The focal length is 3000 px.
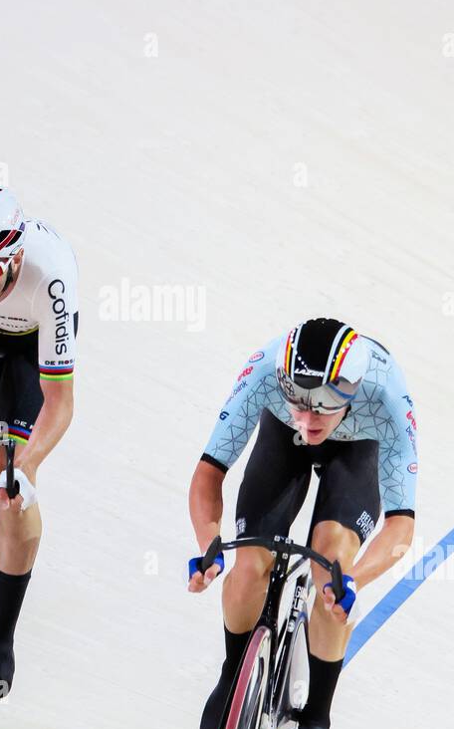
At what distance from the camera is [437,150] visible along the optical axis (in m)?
12.5

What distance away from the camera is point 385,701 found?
828 cm

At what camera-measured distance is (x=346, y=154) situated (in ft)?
40.4

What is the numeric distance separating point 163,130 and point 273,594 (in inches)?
233

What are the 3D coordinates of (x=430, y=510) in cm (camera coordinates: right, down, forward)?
(65, 46, 956)

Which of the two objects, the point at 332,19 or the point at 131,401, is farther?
the point at 332,19

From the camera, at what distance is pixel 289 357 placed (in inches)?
242

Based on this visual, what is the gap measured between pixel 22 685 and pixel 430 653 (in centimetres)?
130

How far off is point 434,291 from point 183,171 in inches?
50.3

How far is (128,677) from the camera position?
810cm

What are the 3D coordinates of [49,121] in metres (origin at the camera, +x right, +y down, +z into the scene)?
(-0.72, -0.98, 12.06)

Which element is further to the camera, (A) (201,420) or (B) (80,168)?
(B) (80,168)

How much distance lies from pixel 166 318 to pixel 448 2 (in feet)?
13.2

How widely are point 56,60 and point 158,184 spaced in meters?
1.16

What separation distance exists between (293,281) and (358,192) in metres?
1.01

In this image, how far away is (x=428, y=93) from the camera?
13076mm

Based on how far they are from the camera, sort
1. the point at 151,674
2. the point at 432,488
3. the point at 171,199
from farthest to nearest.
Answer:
the point at 171,199, the point at 432,488, the point at 151,674

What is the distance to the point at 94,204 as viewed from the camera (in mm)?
11418

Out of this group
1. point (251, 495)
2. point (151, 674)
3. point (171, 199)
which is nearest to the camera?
point (251, 495)

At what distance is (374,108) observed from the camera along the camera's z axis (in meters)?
12.8

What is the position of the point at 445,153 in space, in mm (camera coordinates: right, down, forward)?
(909, -876, 12492)

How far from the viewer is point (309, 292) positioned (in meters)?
11.0

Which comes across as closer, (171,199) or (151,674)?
(151,674)
